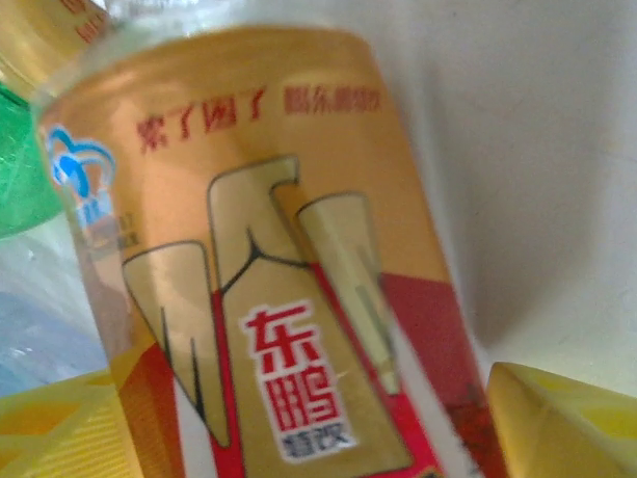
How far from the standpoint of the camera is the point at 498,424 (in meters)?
0.085

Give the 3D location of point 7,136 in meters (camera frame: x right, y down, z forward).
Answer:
(-0.066, -0.022, 0.086)

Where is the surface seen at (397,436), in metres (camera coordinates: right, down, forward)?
(0.011, 0.027, 0.055)

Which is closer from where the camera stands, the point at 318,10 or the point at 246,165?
the point at 246,165

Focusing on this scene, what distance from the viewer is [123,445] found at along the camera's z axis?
73 millimetres

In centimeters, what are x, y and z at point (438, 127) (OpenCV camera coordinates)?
(2.5, -2.3, 8.5)

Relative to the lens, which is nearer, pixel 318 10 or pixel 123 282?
pixel 123 282

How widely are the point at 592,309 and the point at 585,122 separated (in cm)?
3.7

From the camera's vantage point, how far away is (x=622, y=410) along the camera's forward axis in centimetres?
7.0

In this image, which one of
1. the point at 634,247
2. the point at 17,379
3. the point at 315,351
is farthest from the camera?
the point at 17,379

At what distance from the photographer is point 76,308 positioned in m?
0.164

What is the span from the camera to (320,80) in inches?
2.29

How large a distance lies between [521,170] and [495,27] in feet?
0.090

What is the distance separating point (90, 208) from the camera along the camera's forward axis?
6.1 centimetres

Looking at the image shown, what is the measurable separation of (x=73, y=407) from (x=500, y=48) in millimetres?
101

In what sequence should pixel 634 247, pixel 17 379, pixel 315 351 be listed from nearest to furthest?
pixel 315 351 → pixel 634 247 → pixel 17 379

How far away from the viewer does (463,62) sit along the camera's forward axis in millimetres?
79

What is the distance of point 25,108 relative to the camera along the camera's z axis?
0.273ft

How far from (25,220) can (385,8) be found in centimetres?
10.3

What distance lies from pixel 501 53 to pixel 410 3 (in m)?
0.020

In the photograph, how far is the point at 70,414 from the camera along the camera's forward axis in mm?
69

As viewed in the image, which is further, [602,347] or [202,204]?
[602,347]
